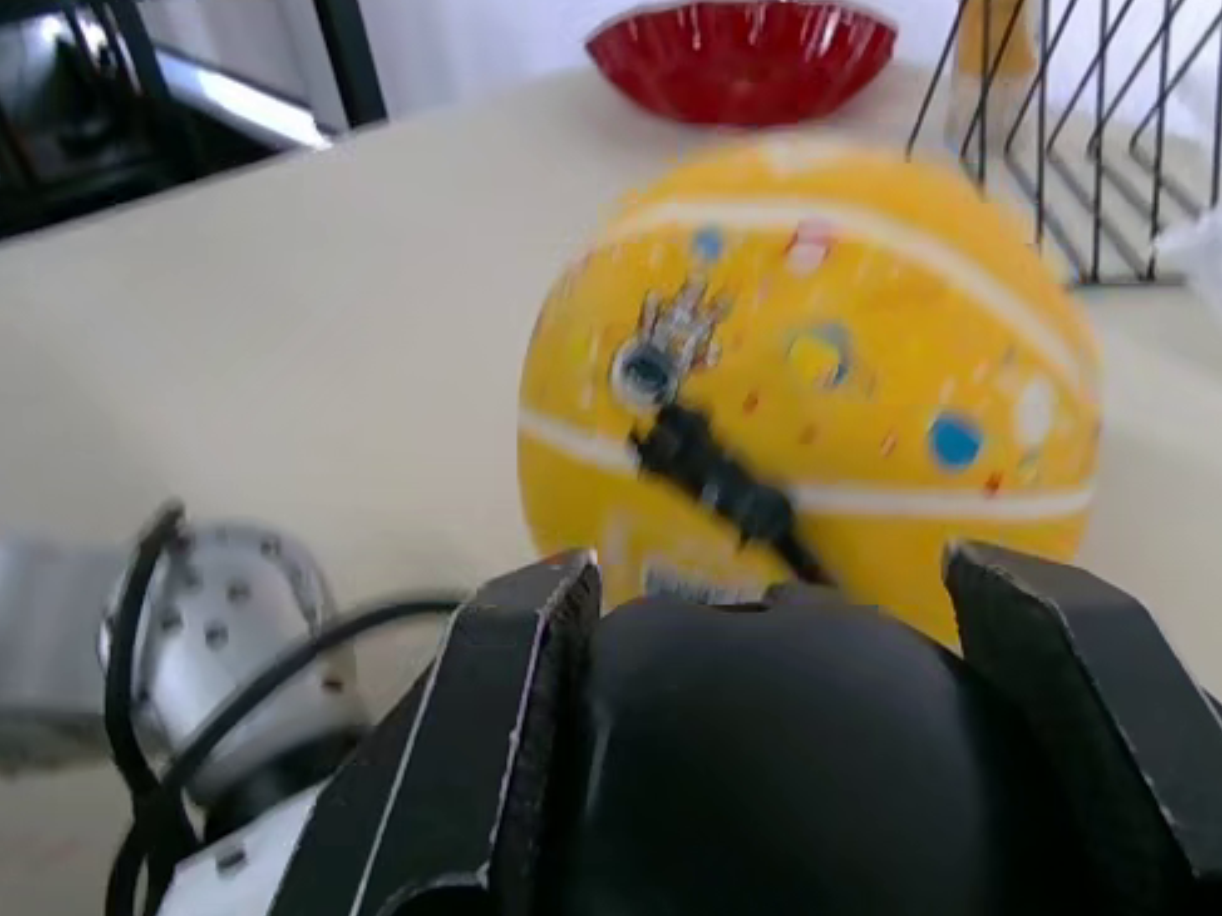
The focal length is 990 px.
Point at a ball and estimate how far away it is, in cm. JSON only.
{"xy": [816, 375], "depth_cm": 24.0}
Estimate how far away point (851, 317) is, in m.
0.241
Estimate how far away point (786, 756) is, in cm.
6.9
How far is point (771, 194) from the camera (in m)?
0.254
